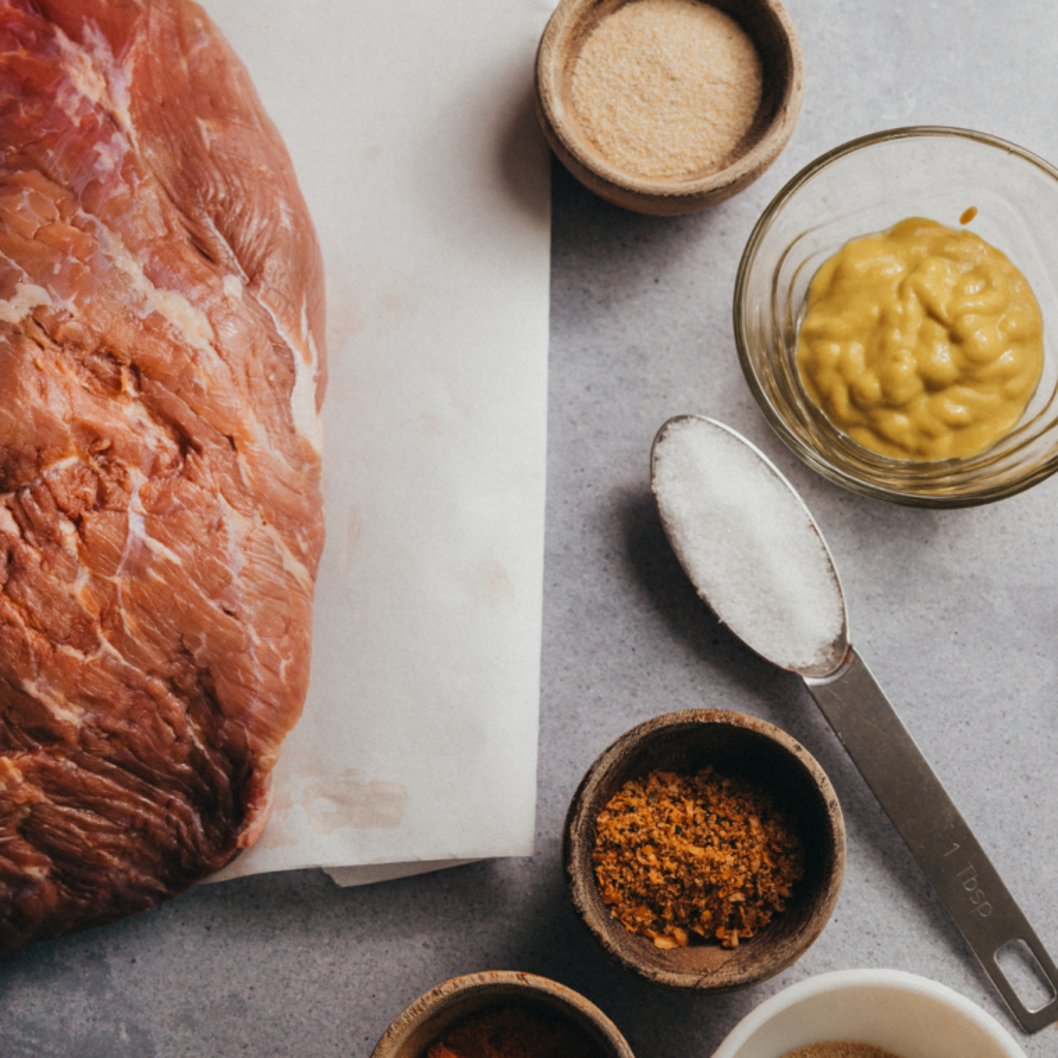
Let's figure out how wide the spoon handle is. The spoon handle measures 12 millimetres across.
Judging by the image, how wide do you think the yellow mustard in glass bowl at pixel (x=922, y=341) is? The real width of the yellow mustard in glass bowl at pixel (x=922, y=341) is roughly 49 millimetres.
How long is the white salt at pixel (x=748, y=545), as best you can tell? In the real world, the longest dimension of the white salt at pixel (x=748, y=545) is about 62 millimetres.
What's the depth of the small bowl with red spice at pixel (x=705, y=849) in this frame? The depth of the small bowl with red spice at pixel (x=705, y=849) is 272 millimetres.
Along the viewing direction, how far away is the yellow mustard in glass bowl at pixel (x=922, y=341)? The distance between the lens and the yellow mustard in glass bowl at pixel (x=922, y=341) is 276 millimetres.
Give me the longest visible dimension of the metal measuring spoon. The span of the metal measuring spoon along its longest direction is 150 millimetres.
